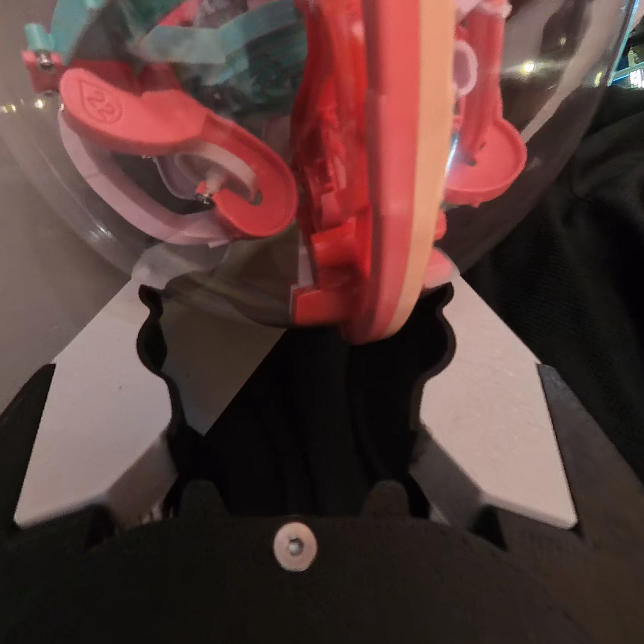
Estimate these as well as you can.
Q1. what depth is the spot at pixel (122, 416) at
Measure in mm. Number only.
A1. 70

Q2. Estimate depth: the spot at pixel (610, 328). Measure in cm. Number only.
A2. 22.0

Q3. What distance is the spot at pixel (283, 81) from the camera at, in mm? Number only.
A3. 61

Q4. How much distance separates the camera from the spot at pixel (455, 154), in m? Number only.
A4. 0.074

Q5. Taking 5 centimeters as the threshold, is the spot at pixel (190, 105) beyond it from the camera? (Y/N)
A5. Y.

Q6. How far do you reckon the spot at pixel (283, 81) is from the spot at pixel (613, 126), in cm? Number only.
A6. 34.8

